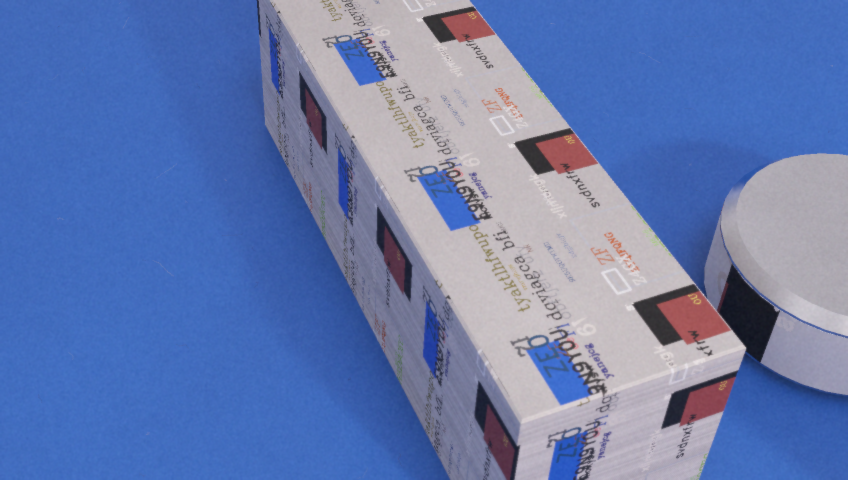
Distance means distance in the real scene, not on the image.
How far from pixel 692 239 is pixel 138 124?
213 millimetres

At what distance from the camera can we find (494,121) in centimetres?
35.8

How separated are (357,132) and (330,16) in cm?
6.1

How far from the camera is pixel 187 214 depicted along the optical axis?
0.42 meters

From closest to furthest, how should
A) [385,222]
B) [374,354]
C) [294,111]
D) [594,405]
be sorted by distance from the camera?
[594,405] → [385,222] → [374,354] → [294,111]

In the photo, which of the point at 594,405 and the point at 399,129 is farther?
the point at 399,129

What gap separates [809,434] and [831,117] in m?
0.16

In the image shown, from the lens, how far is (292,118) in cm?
41.4

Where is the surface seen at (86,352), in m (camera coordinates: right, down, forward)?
(-0.107, 0.036, 0.376)

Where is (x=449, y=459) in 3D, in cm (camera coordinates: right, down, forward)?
(0.7, 6.3, 34.2)

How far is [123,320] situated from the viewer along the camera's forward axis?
0.39 meters

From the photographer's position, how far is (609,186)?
0.34m

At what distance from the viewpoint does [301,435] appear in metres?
0.36

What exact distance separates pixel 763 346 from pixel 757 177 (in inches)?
2.32

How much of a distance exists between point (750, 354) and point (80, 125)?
0.26 meters

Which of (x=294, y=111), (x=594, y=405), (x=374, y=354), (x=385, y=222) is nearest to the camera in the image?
(x=594, y=405)

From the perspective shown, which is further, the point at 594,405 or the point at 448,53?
the point at 448,53

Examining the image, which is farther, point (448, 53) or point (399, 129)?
point (448, 53)

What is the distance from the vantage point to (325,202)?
401mm

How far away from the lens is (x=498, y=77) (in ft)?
1.23

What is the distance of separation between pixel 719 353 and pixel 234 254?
0.592ft

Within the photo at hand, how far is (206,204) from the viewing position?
42.6cm

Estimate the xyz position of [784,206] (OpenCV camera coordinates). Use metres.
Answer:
(0.117, -0.011, 0.386)
